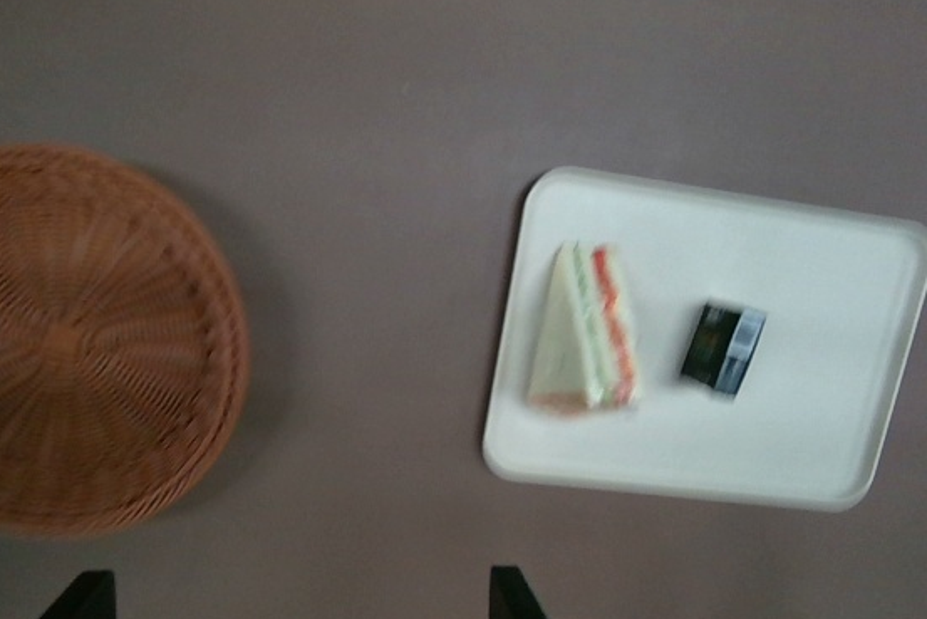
1. 0.033 meters of clearance, enough for the dark box?
no
2. camera to the dark box distance pls
about 0.532 meters
3. Work out how far the round reddish-brown basket is from the camera's viewpoint.
about 0.512 meters
